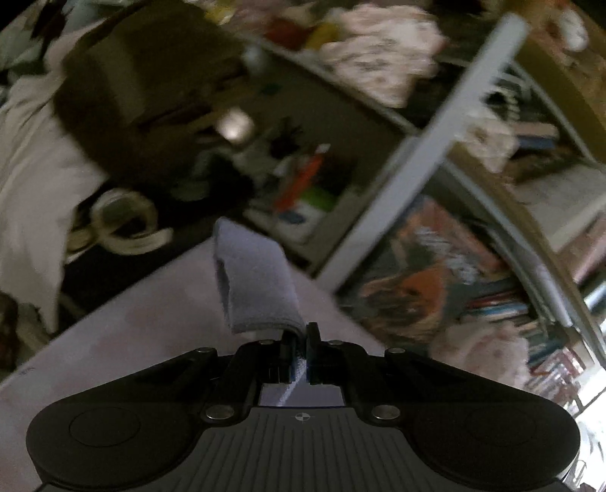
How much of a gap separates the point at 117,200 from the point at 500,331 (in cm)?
61.5

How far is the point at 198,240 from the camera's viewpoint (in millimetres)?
367

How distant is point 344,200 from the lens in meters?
0.491

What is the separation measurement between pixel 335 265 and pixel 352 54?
0.329 metres

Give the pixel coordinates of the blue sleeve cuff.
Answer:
[254,280]

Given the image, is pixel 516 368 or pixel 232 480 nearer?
pixel 232 480

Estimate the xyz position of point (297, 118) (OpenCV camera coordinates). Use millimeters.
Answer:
(-16, -341, 620)

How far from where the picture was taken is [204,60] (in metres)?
0.277

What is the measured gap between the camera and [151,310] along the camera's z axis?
0.250 metres

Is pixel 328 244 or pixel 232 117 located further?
pixel 328 244

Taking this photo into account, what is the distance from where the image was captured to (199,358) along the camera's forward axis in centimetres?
8.4

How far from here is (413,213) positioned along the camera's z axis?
40.5 centimetres

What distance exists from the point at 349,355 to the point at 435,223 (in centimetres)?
37.1

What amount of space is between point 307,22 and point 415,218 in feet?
1.292

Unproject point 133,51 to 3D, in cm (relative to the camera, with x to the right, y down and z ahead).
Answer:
(-17.5, -21.4, 18.9)

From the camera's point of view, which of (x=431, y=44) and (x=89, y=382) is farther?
(x=431, y=44)

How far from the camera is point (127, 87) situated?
209 millimetres

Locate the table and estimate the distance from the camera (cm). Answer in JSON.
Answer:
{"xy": [133, 341], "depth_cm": 21.2}

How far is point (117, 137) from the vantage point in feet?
0.789
